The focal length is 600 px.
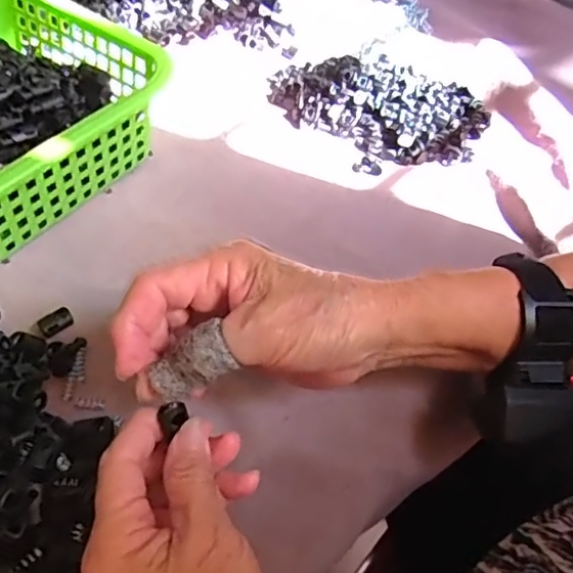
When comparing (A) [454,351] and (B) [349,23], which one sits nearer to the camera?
(A) [454,351]

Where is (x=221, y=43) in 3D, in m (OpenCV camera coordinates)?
(-0.062, -0.236, 0.604)

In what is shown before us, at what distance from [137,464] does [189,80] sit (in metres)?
0.407

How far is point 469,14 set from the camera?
647 millimetres

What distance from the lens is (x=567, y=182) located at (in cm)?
48.5

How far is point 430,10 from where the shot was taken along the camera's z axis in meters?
0.655

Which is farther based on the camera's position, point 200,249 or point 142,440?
point 200,249

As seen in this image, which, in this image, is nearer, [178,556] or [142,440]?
[178,556]

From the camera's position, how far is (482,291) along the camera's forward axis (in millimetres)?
305

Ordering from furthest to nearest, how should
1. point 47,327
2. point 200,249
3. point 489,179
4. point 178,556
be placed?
point 489,179 → point 200,249 → point 47,327 → point 178,556

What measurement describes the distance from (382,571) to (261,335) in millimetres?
331

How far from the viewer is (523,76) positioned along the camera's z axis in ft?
1.784

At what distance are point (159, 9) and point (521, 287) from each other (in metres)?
0.476

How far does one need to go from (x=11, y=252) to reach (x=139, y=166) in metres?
0.119

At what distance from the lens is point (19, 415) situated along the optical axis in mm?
323

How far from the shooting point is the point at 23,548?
0.922ft

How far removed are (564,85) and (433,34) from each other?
0.142 meters

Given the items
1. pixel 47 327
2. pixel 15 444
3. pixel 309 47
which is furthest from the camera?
pixel 309 47

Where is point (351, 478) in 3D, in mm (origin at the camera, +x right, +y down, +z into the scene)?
(36, 104, 319)

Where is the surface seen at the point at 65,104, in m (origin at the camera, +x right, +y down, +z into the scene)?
(-0.157, -0.130, 0.449)

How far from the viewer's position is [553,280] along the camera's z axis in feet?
1.030

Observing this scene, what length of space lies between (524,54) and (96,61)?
42.1 cm

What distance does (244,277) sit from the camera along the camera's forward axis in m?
0.280
